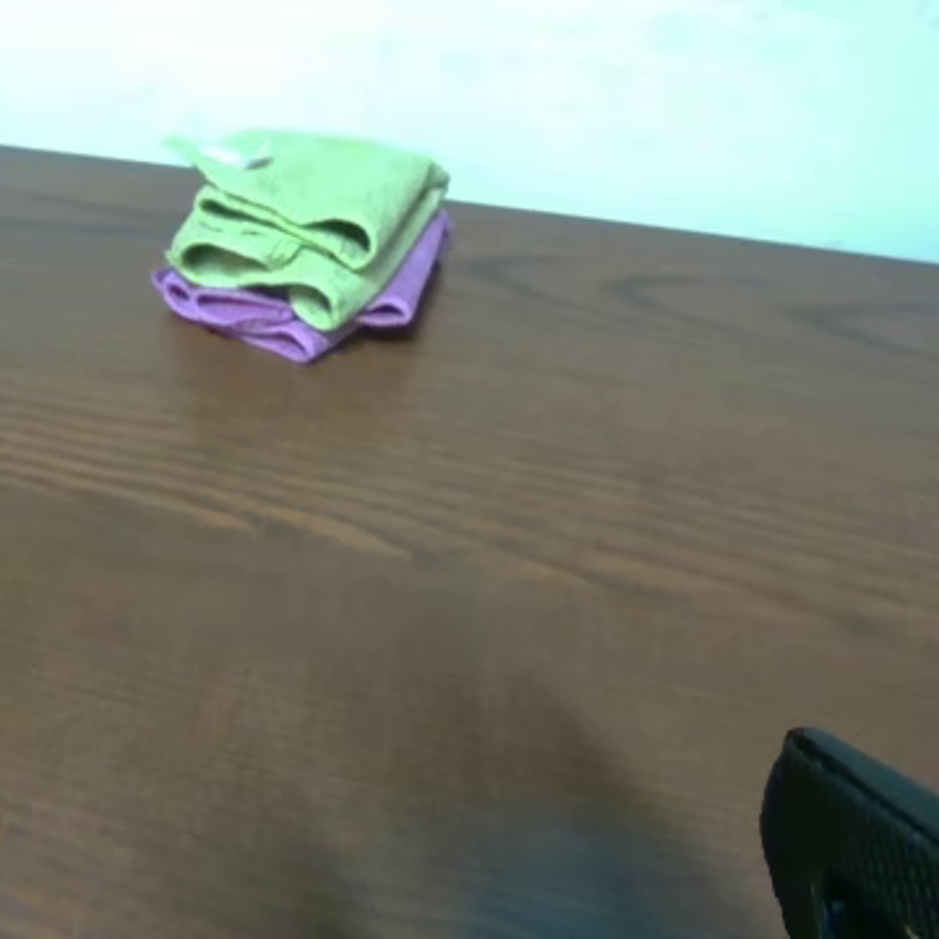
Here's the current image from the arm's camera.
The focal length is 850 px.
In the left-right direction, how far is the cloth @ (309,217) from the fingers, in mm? left by 30 mm
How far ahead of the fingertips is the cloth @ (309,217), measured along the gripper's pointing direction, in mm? 346 mm
